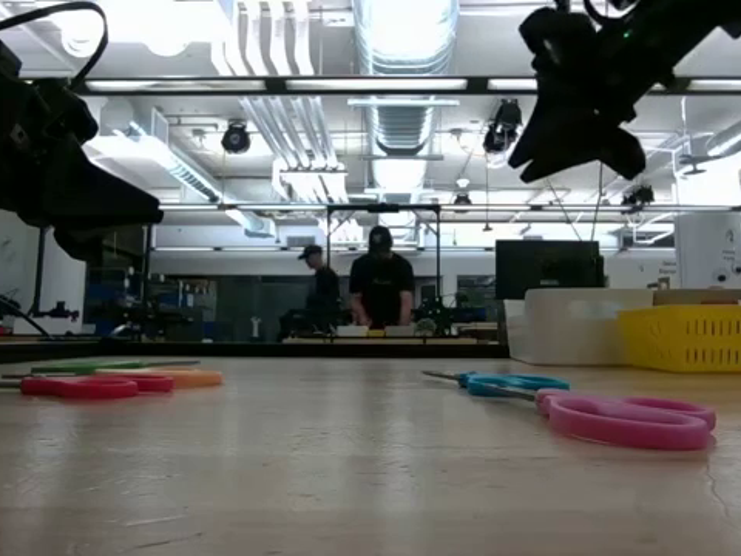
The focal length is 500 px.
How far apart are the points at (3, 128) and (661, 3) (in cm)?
48.7
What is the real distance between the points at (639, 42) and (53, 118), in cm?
47.5
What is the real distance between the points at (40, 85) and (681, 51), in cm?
52.1
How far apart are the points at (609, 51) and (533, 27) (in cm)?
7.6
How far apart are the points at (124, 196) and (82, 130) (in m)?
0.10
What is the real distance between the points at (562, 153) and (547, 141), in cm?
3.5
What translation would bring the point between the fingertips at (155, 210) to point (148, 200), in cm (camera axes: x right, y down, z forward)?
0.1, -0.7, -1.2
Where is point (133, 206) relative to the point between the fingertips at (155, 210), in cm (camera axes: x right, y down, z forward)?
-0.9, -0.1, -1.8
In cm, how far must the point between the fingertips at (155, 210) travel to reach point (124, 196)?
2.6
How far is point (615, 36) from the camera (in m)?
0.42
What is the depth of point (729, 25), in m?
0.42
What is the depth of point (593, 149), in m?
0.44
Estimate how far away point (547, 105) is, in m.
0.44
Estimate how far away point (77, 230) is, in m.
0.41
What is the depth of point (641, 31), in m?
0.41
